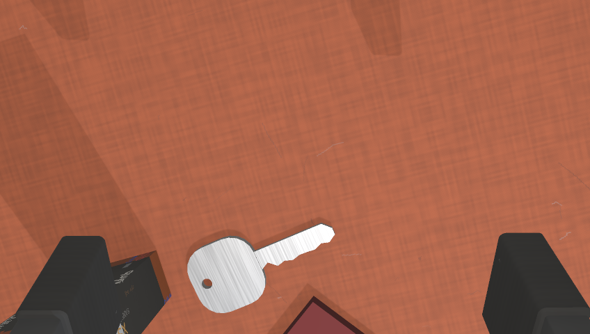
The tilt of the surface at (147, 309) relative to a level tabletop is 90°.
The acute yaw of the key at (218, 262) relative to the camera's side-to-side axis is 24°.
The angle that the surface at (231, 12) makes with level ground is 0°.
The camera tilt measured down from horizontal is 81°.
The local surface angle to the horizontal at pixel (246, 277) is 0°.
